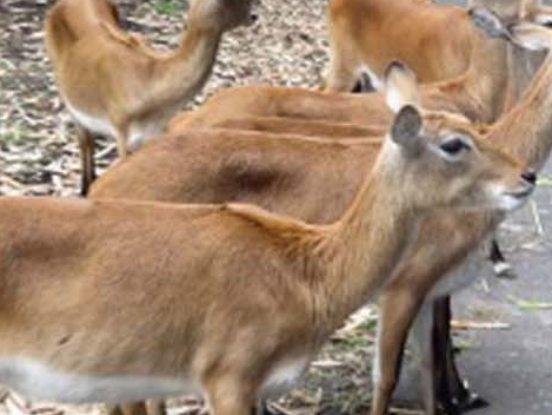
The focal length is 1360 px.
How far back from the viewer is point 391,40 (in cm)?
806

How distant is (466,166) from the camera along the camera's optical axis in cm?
433

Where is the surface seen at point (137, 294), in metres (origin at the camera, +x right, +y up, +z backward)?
(-0.40, -0.25, -4.02)

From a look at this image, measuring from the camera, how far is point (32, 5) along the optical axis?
10.7 metres

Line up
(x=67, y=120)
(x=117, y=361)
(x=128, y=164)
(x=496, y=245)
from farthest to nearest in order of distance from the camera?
1. (x=67, y=120)
2. (x=496, y=245)
3. (x=128, y=164)
4. (x=117, y=361)

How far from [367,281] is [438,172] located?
0.41 m

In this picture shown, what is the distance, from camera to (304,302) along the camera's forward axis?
4108 mm

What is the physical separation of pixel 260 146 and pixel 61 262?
1.13m

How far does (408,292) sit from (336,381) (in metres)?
1.05

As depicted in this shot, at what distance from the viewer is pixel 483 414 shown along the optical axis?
5.20 m

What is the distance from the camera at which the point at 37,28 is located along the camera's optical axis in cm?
1013

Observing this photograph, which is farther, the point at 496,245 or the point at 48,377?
the point at 496,245

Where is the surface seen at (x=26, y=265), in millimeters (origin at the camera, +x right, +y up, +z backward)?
(-702, -165, -4004)

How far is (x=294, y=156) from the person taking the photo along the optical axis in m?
4.97

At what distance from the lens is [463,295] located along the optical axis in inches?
251

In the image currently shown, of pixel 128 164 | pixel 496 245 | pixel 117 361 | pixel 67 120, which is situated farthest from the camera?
pixel 67 120

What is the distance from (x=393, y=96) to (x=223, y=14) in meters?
2.43

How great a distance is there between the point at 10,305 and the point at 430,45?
171 inches

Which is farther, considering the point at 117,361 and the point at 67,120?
the point at 67,120

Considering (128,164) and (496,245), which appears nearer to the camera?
(128,164)

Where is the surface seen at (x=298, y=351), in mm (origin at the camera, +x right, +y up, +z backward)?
(68, -431, -4108)

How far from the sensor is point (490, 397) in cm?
531

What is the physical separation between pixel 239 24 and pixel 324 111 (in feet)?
5.01
